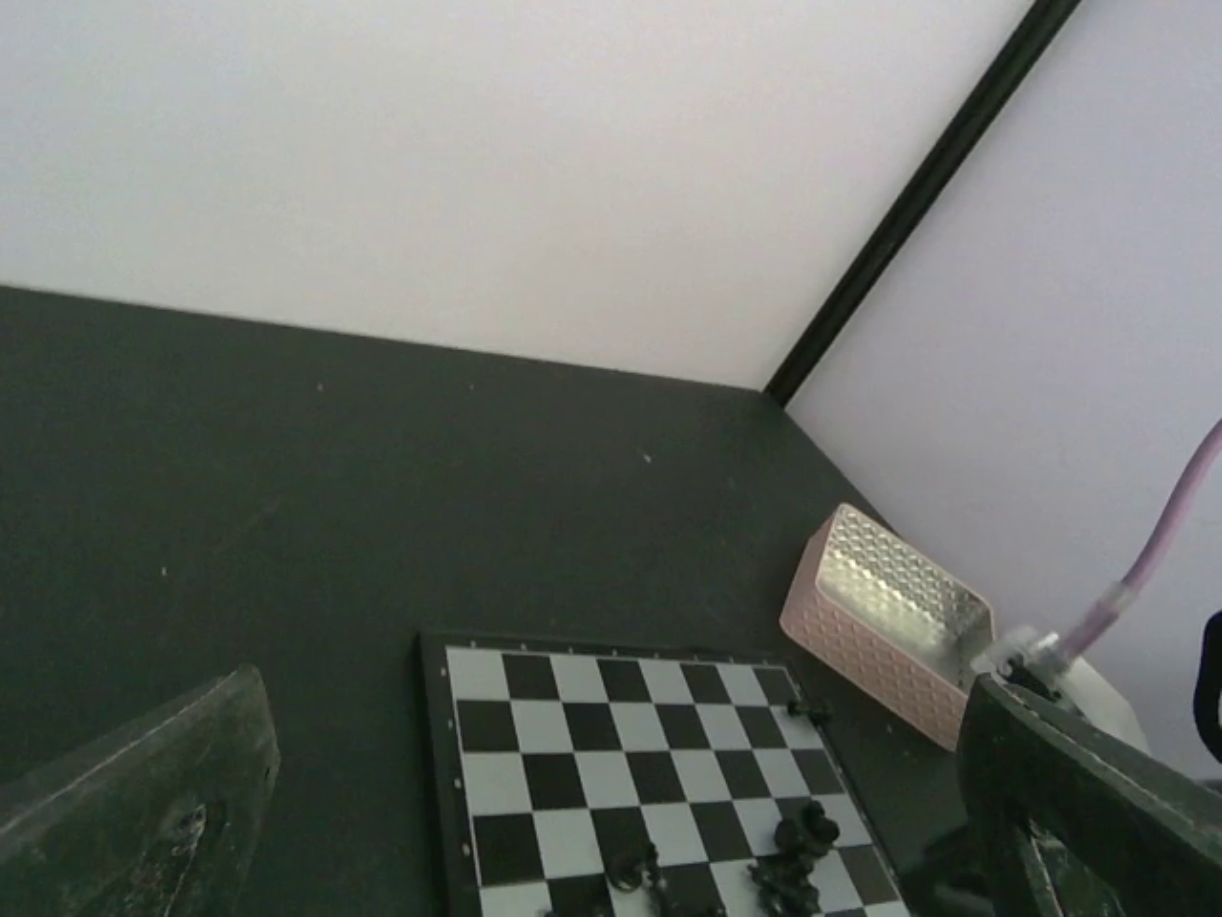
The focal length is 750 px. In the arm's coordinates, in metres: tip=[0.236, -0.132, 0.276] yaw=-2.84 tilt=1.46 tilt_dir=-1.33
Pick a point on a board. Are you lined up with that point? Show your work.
Board: pixel (579, 755)
Where the gripper would land if it went straight down: below the picture
Error right in the picture ≈ 0.103 m
Error up in the picture ≈ 0.191 m
Picture right, in the arm's axes = (cos(yaw), sin(yaw)) = (cos(-2.84), sin(-2.84)) = (-0.955, -0.297)
Picture up, in the arm's axes = (-sin(yaw), cos(yaw)) = (0.297, -0.955)
Move = error right × picture right + error up × picture up = 0.103 × (-0.955, -0.297) + 0.191 × (0.297, -0.955) = (-0.042, -0.213) m
Goal = tip + move = (0.236, -0.132) + (-0.042, -0.213) = (0.194, -0.345) m
Distance to move = √((-0.042)² + (-0.213)²) = 0.217 m
Lined up (within 0.02 m)? 0.217 ≥ 0.02, so no
